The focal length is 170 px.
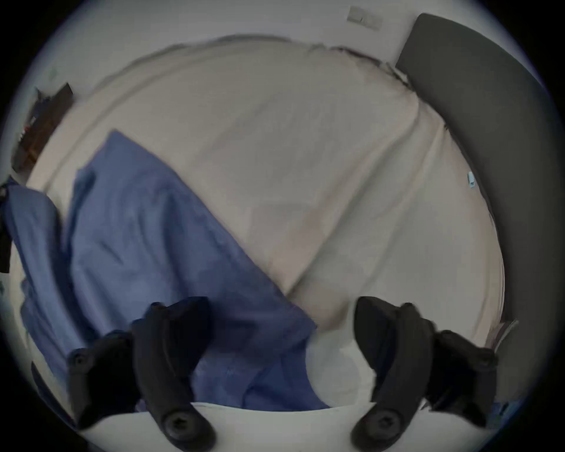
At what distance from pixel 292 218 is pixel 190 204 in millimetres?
88

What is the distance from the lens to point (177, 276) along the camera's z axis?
0.356 feet

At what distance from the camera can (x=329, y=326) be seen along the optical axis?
105 mm

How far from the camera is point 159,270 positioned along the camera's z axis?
0.350 ft

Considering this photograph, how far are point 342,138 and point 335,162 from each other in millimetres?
45

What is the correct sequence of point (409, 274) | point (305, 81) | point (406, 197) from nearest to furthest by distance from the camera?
point (409, 274), point (406, 197), point (305, 81)

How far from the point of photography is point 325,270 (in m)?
0.119

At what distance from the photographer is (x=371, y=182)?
15.2cm

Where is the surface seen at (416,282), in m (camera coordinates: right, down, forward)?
(0.131, 0.055, 0.124)

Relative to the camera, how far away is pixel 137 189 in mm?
128

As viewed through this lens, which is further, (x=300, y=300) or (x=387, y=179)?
(x=387, y=179)

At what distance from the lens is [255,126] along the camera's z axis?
0.541 ft

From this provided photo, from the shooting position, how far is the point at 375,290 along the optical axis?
118mm

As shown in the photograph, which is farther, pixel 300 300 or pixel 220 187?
pixel 220 187

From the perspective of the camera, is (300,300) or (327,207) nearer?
(300,300)

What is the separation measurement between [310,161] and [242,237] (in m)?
0.095

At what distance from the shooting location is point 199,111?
17.0 cm

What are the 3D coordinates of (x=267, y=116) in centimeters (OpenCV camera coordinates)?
(-1.7, -13.2, 17.3)

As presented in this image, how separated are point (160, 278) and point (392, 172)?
0.253 meters

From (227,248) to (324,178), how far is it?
0.340 feet

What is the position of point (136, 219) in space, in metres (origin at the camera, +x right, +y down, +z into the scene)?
(-0.137, -0.006, 0.119)

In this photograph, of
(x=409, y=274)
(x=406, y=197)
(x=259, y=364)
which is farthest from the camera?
(x=406, y=197)

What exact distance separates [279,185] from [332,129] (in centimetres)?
11.0
